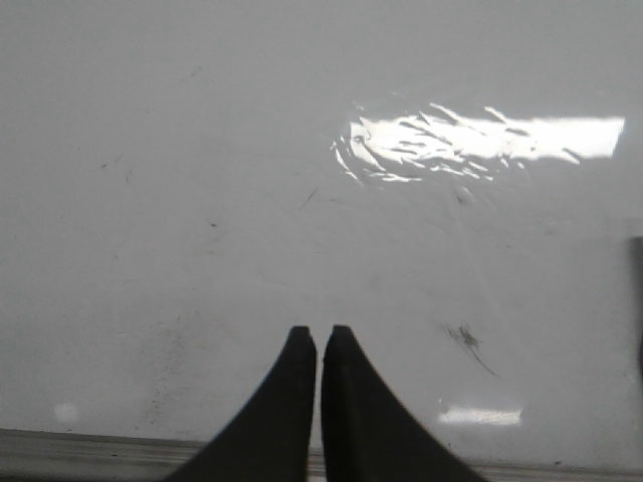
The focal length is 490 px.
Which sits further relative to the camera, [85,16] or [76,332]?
[85,16]

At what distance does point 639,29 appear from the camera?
0.31 metres

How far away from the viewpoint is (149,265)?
10.34 inches

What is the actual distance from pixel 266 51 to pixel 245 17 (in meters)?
0.03

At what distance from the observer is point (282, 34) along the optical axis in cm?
30.5

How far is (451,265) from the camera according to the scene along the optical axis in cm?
26.6

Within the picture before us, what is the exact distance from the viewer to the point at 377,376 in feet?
0.30

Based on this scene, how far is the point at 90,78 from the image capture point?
29.3 centimetres

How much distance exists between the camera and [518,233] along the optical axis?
0.27 metres

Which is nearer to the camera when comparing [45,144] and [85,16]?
[45,144]

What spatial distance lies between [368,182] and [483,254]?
2.91 inches

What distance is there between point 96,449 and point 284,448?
0.21 metres

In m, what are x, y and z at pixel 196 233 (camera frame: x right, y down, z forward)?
(-0.068, 0.007, 0.268)

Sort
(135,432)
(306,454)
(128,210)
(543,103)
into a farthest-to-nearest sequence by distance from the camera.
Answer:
(543,103) > (128,210) > (135,432) > (306,454)

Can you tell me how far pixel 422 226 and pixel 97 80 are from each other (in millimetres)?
206

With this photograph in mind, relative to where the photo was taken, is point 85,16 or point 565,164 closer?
point 565,164

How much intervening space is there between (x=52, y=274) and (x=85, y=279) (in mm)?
18

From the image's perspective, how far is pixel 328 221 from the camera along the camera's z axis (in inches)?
10.70

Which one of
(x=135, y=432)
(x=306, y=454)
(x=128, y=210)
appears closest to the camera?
(x=306, y=454)

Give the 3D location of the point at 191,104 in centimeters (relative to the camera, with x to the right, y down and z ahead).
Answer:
(-7.6, -6.8, 29.0)

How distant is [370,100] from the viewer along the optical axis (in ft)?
0.96

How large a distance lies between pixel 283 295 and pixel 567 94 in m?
0.20

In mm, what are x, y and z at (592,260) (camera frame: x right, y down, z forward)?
(144, 21, 267)
